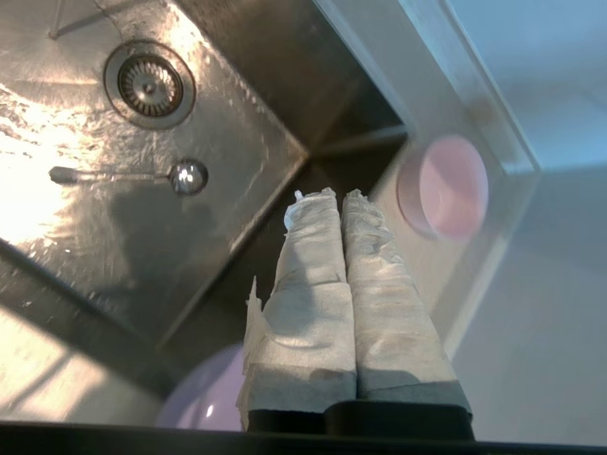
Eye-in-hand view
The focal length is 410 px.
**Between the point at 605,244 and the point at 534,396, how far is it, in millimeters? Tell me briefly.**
Close to 193 millimetres.

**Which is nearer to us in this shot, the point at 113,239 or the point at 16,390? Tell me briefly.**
The point at 16,390 is nearer the lens.

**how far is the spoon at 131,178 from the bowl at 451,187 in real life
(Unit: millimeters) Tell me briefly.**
407 millimetres

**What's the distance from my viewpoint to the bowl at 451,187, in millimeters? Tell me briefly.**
492 millimetres or so.

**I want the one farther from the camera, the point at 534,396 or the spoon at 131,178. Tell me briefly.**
I'd go with the spoon at 131,178.

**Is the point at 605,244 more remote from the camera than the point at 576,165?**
No.

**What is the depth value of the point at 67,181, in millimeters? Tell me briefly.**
The camera is 493 millimetres from the point at 67,181.

